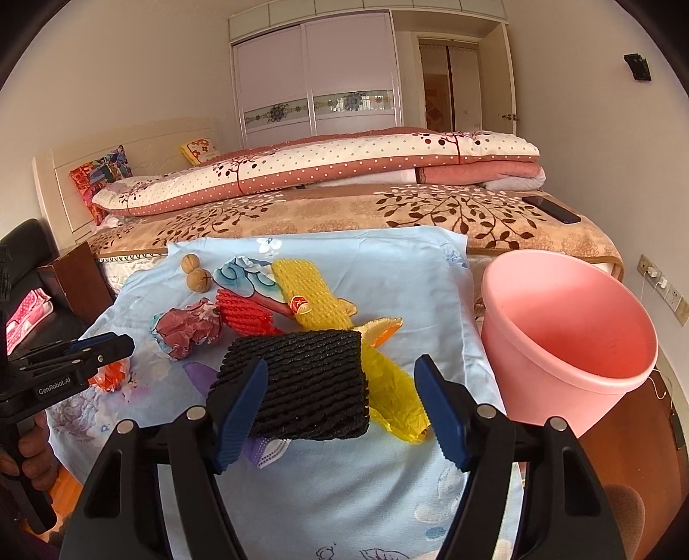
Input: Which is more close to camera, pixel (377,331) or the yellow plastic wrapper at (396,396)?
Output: The yellow plastic wrapper at (396,396)
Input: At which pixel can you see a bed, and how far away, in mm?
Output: (345,216), 492 mm
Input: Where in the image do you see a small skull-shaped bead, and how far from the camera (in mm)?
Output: This photo doesn't show any small skull-shaped bead.
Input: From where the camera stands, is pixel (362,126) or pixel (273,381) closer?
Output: Pixel (273,381)
